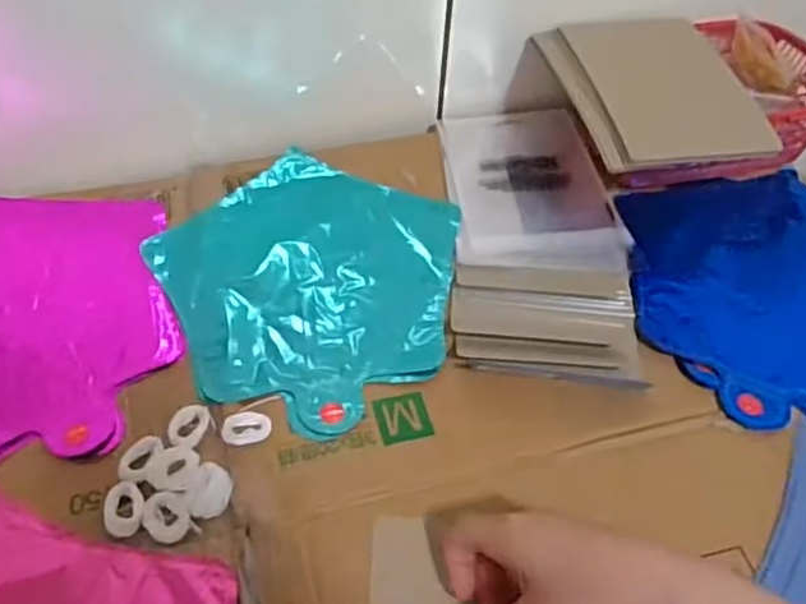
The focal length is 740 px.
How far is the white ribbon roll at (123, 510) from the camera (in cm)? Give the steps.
Endpoints: (124, 480), (124, 538)
True span: about 3.3 cm
Span in pixels = 538 - 480 = 58 px
Distance = focal length * true span / span in pixels = 740 * 3.3 / 58 = 42.1 cm
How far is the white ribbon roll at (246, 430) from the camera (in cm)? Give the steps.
Endpoints: (220, 433), (272, 424)
True span: about 3.3 cm
Span in pixels = sqrt((272 - 220)^2 + (433 - 424)^2) = 53 px
Distance = focal length * true span / span in pixels = 740 * 3.3 / 53 = 46.1 cm
